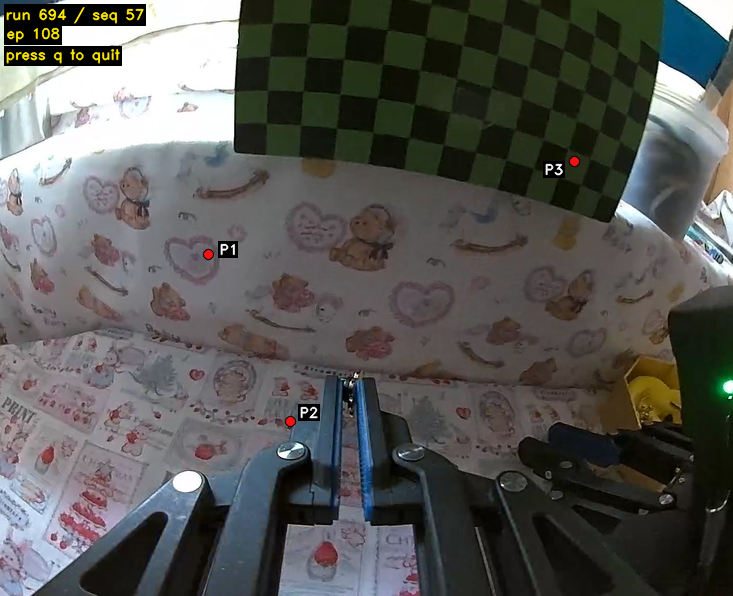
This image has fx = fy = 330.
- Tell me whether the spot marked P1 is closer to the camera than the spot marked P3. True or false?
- false
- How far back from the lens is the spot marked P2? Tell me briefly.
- Depth: 17.5 centimeters.
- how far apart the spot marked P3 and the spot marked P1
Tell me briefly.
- Roughly 18.4 centimeters.
